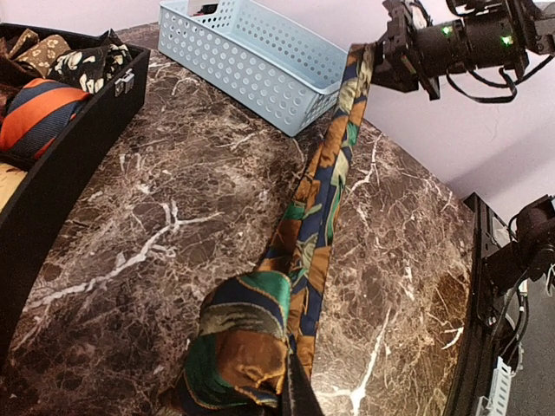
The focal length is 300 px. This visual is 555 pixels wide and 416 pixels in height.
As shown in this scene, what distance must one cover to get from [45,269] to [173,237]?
0.374 feet

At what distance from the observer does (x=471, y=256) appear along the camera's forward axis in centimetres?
38.7

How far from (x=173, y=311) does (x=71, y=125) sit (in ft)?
0.52

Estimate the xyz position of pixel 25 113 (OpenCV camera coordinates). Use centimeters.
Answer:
(-18.9, -7.4, 16.7)

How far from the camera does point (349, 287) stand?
0.28m

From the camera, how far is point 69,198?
8.24 inches

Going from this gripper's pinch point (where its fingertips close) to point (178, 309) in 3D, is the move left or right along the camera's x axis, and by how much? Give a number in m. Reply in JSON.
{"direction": "left", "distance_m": 0.072}

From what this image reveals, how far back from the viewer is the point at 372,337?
0.25 metres

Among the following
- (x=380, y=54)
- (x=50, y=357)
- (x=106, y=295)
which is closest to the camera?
(x=50, y=357)

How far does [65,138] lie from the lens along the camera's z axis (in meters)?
0.17

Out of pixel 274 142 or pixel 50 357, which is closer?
pixel 50 357

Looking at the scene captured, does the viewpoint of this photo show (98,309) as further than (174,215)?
No

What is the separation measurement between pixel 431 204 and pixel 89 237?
45.2cm

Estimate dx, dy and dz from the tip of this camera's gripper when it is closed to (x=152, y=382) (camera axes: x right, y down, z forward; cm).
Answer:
(-8.4, 6.6, 7.9)

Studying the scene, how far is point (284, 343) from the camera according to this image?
8.6cm

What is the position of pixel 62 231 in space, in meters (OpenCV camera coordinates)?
(-0.173, 0.019, 0.206)

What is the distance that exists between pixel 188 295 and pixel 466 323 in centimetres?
33.2

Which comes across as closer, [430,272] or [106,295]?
[106,295]

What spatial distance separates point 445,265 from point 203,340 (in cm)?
36.6

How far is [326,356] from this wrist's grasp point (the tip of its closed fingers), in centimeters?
15.9

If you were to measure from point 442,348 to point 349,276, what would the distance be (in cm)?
14.5

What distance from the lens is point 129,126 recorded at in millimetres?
298

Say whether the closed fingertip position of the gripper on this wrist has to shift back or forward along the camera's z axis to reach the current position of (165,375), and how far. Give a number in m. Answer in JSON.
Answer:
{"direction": "forward", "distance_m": 0.085}

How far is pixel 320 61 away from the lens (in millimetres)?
483

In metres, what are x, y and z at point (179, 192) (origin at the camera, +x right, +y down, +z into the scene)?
(-0.086, -0.015, 0.272)

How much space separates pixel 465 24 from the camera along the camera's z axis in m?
0.20

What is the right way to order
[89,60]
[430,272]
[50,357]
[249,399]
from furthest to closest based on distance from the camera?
[430,272] → [89,60] → [50,357] → [249,399]
